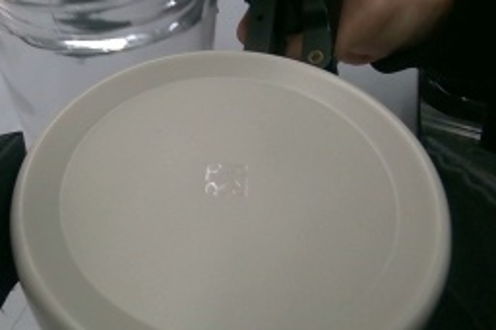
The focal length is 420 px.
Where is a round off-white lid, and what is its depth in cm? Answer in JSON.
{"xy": [231, 233], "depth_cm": 7.4}
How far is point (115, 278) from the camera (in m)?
0.070
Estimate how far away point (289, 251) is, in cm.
7.2
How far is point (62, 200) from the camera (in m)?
0.078
